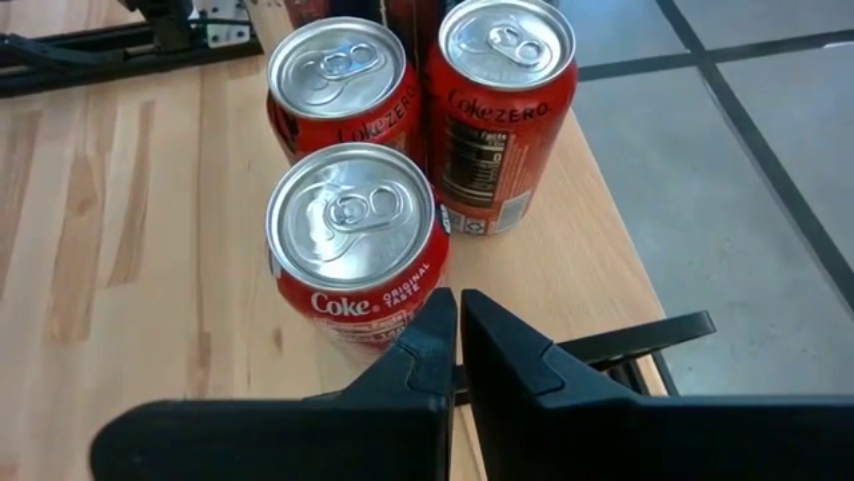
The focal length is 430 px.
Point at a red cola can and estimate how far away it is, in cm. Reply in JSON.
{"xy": [502, 71], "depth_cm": 16.5}
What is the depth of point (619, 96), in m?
1.559
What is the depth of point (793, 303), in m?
1.213
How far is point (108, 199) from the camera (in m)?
0.457
